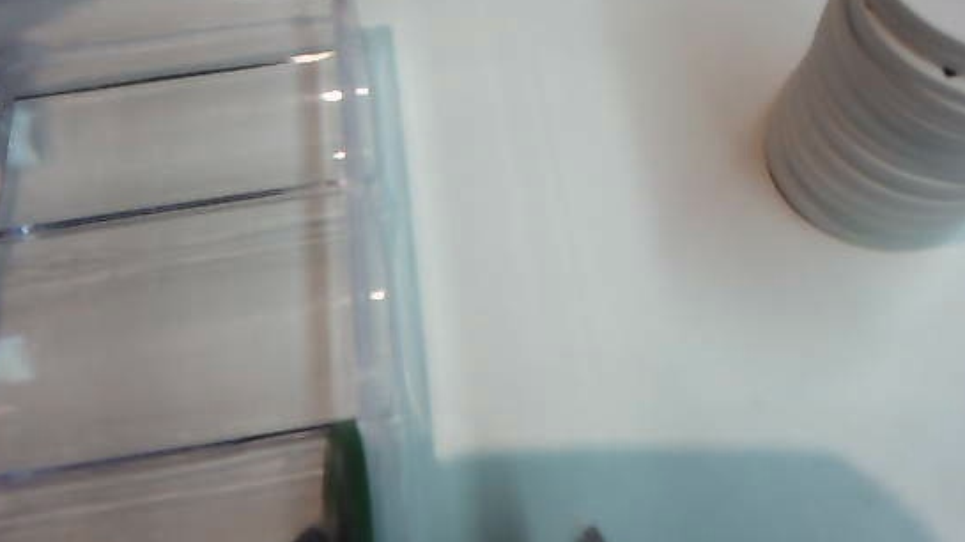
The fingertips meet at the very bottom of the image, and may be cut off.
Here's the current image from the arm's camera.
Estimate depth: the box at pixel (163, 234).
147mm
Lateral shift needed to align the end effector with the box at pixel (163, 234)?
left by 59mm
